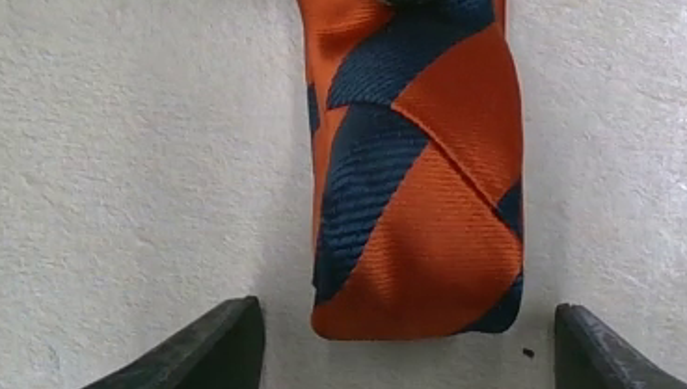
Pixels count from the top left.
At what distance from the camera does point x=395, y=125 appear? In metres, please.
0.122 m
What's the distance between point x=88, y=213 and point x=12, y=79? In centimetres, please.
3.0 cm
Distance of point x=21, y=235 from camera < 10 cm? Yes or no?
no
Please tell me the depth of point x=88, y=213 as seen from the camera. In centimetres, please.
16.3 cm
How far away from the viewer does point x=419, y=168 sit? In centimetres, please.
12.0 cm
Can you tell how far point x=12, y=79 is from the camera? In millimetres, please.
165 mm
